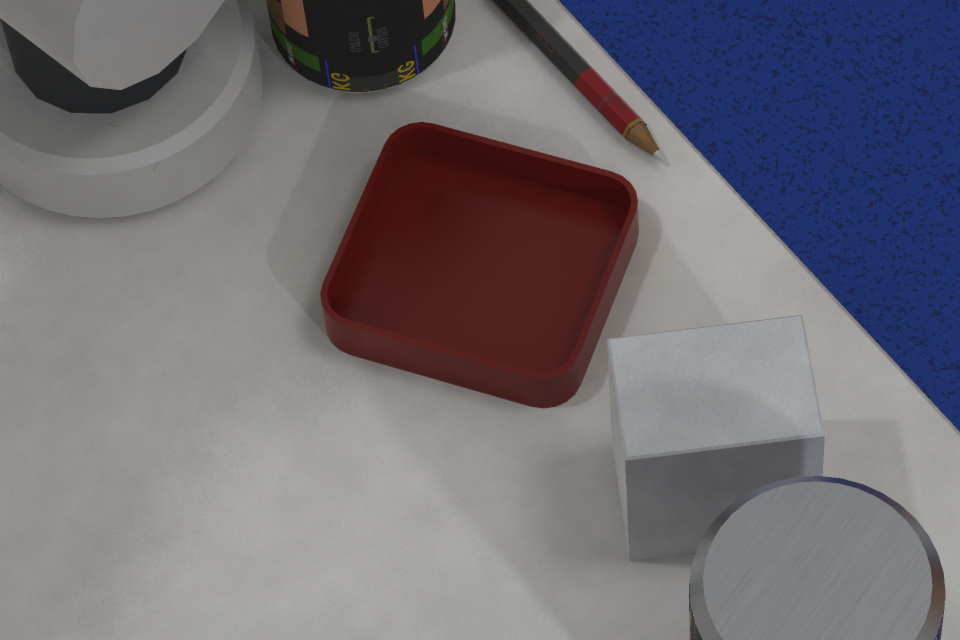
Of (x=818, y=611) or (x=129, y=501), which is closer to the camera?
(x=818, y=611)

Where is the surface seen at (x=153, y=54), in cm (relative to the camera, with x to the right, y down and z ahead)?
(-10.8, -8.8, 118.7)

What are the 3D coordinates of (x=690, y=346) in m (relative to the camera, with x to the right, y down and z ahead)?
(0.066, 0.008, 1.127)

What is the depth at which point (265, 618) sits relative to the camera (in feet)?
3.82

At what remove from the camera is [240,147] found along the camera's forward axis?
125.4 centimetres

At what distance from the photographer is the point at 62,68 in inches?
47.46

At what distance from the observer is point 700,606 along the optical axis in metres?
1.04

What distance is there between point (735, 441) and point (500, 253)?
15.1cm

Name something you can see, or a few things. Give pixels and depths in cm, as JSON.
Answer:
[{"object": "tray", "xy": [481, 264], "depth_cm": 122.5}]

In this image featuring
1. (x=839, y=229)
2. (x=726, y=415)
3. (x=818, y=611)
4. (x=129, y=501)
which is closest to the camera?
(x=818, y=611)

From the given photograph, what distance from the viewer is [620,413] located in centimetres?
111.6

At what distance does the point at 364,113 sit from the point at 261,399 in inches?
4.71

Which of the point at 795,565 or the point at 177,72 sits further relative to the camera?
the point at 177,72

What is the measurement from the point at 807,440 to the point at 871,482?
0.07 meters

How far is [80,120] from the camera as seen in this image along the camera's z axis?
4.024ft

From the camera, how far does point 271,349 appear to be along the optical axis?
47.87 inches

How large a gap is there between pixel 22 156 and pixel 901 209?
0.86 metres

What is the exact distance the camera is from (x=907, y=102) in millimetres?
2026
